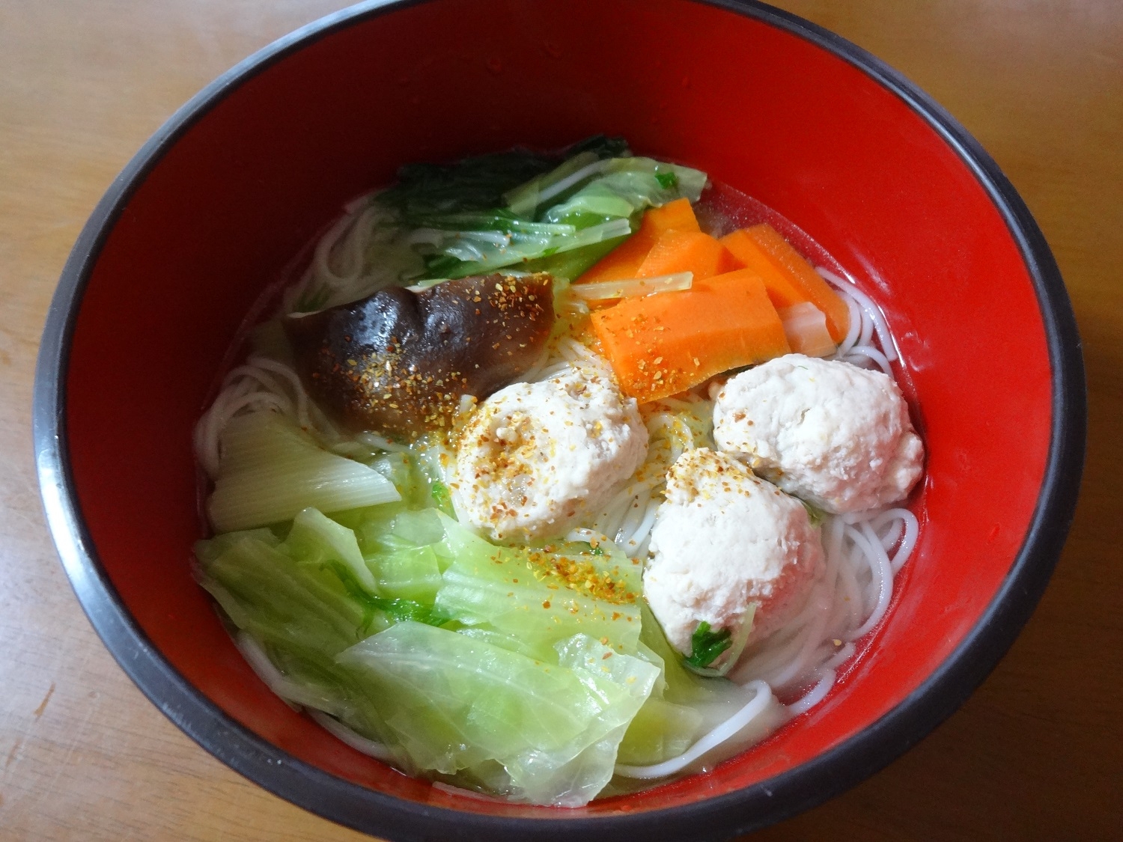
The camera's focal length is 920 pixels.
Which of point <463, 539> and the white vegetable stalk at <633, 287> is at the greater distance from the camera?
white vegetable stalk at <633, 287>
Which of the sliced carrot at <689, 334> and point <526, 654> is at the greater distance from the camera?
sliced carrot at <689, 334>
Camera-to-brown mushroom at <421, 350> range in millimeters?
168
Say the depth of the white meatball at <821, 432>. In millimeters, please.
159
Under 400 millimetres from the camera, point <552, 435>?
Yes
Point <560, 564> is less than 200 millimetres from camera, true?
Yes
The white meatball at <821, 432> is how far from the sliced carrot at <689, 334> in millimeters?
30
Kindly provide the distance between point <552, 435> and the brown mushroom at <421, 350>. In millimeters, please.
30
